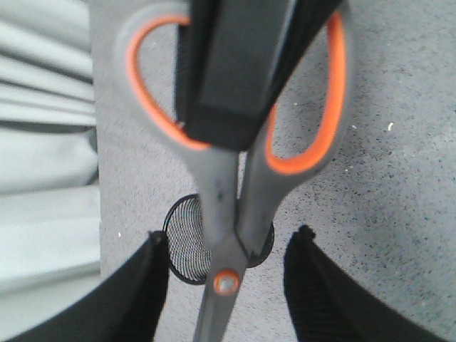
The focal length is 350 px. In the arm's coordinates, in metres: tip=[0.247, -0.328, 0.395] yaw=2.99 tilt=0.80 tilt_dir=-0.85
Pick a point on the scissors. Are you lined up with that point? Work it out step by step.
Scissors: pixel (236, 231)
Going straight down, the gripper lands at: (250, 252)
Offset right in the image ≈ -0.004 m
Offset up in the image ≈ 0.007 m
Image right, in the arm's axes = (cos(yaw), sin(yaw)) = (cos(2.99), sin(2.99)) = (-0.989, 0.151)
Image up, in the arm's axes = (-sin(yaw), cos(yaw)) = (-0.151, -0.989)
Move = offset right × image right + offset up × image up = -0.004 × (-0.989, 0.151) + 0.007 × (-0.151, -0.989) = (0.003, -0.008) m
Goal = tip + move = (0.247, -0.328) + (0.003, -0.008) = (0.250, -0.336) m
Distance to move = √(0.003² + (-0.008)²) = 0.009 m
Lined up (within 0.02 m)? 0.009 < 0.02, so yes
